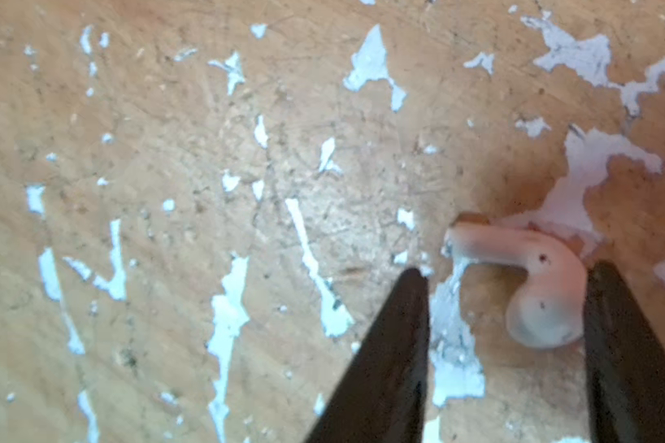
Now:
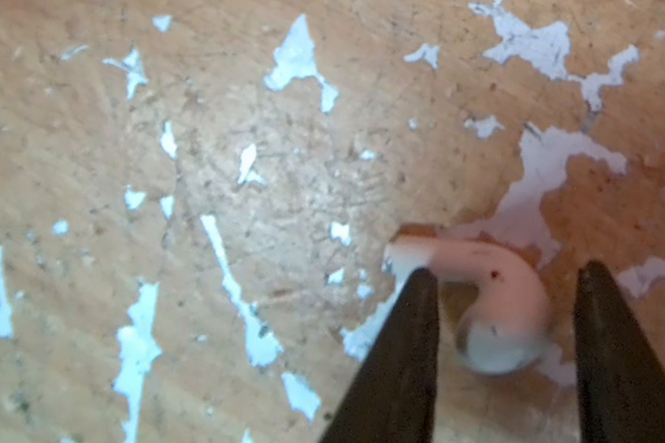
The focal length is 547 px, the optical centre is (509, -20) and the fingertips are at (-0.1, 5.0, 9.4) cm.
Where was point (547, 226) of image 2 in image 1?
[589, 219]
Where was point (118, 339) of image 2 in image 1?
[212, 305]
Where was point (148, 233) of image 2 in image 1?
[240, 213]
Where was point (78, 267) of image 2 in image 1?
[181, 240]
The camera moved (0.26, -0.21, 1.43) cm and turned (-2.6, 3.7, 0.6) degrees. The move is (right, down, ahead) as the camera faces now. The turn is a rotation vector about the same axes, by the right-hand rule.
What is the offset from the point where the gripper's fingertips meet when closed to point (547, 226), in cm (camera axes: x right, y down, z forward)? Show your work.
Match in image 1: (589, 219)
Lens distortion: small
With the camera's turn undone = (589, 219) rotated by (2.6, -3.7, -0.6) degrees = (554, 188)
Shift in y = 188 - 226 = -38 px
Pixels from centre = 188 - (-20) = 208 px
Depth = (focal length × move down - pixels from centre × move ahead) / shift = (547 × (-0.21) - 208 × 1.43) / (-38) = (-114.87 - 297.44) / (-38) = -412.31 / (-38) = 10.9 cm
Right of the camera ≈ 0.8 cm
Down from the camera ≈ 4.6 cm
From the fingertips = (right, down, depth) - fingertips = (0.8, 4.6, 10.9) - (-0.1, 5.0, 9.4) = (0.9, -0.4, 1.5) cm
Would closing now pinch that exact spot? maybe
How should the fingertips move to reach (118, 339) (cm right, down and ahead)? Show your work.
Match in image 1: (212, 305)
Lens distortion: small
With the camera's turn undone = (212, 305) rotated by (2.6, -3.7, -0.6) degrees = (177, 287)
Shift in x = 177 - 118 = 59 px
Pixels from centre = 177 - 509 = -332 px
Depth = (focal length × move right - pixels from centre × move ahead) / shift = (547 × 0.26 - (-332) × 1.43) / 59 = (142.22 - (-474.76)) / 59 = 616.98 / 59 = 10.5 cm
Right of the camera ≈ -7.5 cm
Down from the camera ≈ 6.5 cm
From the fingertips = (right, down, depth) - fingertips = (-7.5, 6.5, 10.5) - (-0.1, 5.0, 9.4) = (-7.4, 1.5, 1.1) cm
Would closing now pinch that exact spot? no
